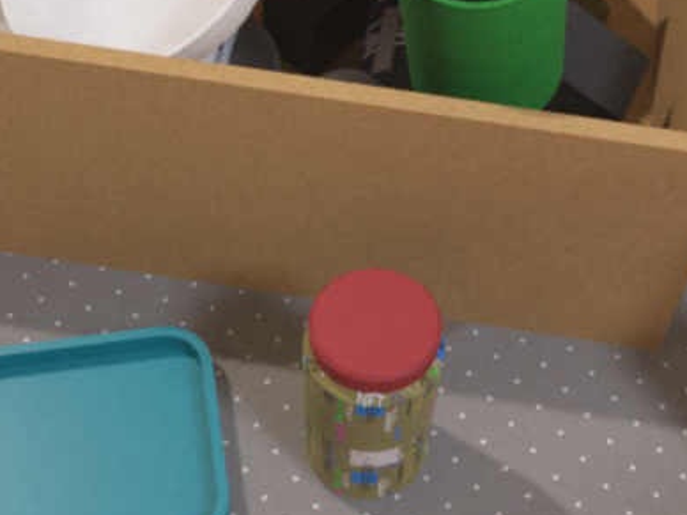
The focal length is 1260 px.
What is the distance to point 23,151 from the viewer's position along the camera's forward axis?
25.81 inches

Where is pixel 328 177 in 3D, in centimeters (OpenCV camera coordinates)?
(-0.7, -3.9, 63.1)

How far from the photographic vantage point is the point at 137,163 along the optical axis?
64.8 cm

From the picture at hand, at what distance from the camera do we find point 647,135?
576 millimetres

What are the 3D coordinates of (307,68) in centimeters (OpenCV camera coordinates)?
(-2.2, -11.9, 81.0)

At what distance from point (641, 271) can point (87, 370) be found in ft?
0.988

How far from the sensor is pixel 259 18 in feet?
2.768

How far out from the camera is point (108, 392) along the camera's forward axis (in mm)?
684

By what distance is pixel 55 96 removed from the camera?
24.24 inches

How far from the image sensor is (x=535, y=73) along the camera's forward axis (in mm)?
609

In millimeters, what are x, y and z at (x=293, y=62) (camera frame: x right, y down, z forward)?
(-32, -123, 816)

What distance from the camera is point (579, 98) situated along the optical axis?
2.284ft

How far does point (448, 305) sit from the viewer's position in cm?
70.6
